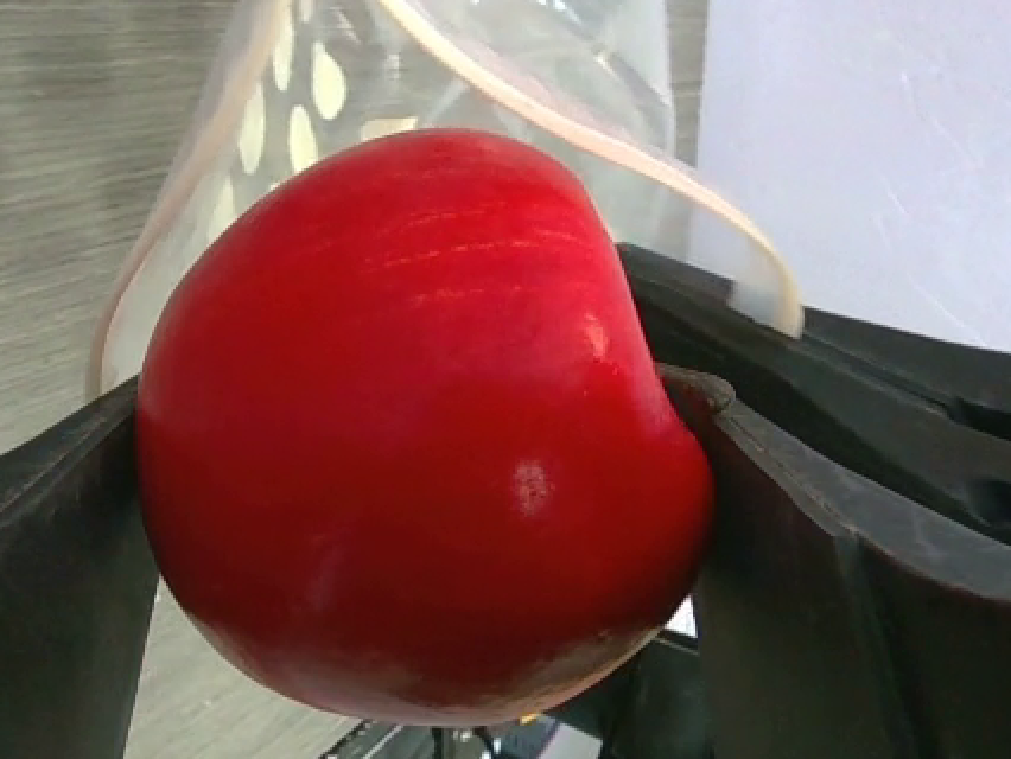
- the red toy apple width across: 6.4 cm
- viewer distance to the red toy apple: 9.6 cm
